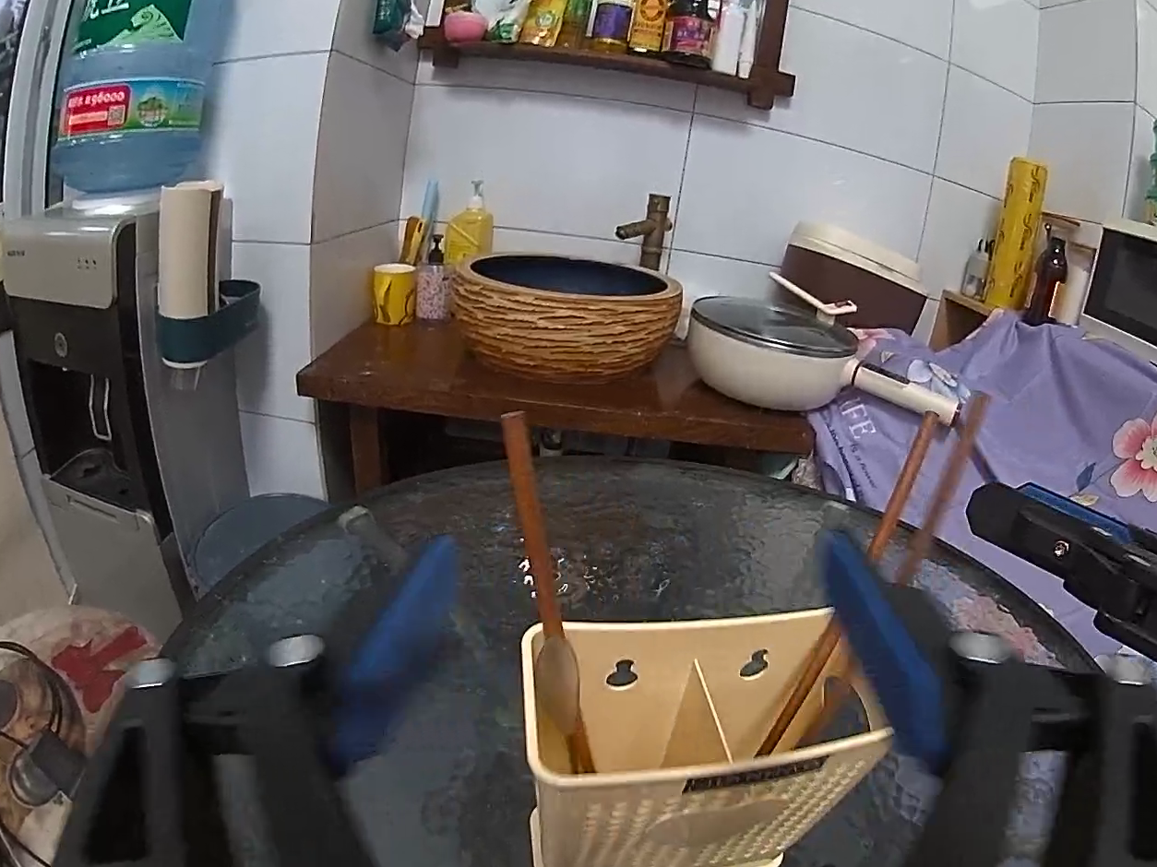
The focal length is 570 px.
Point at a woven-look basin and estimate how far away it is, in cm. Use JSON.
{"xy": [568, 326], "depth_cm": 78.2}
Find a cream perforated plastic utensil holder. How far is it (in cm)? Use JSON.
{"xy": [697, 787], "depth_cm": 14.9}
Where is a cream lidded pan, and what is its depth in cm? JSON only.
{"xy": [771, 353], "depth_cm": 80.0}
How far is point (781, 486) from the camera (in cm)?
65.7
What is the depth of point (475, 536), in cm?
48.4
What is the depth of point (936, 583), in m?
0.494
